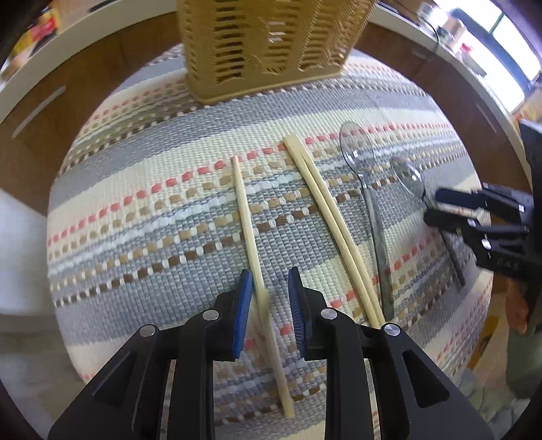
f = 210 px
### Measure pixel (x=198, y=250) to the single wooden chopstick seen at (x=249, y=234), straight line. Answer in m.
0.036

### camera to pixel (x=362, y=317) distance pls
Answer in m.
0.133

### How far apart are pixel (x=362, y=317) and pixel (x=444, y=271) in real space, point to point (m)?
0.116

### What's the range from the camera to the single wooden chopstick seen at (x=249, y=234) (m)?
0.137

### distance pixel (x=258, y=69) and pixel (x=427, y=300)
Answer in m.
0.263

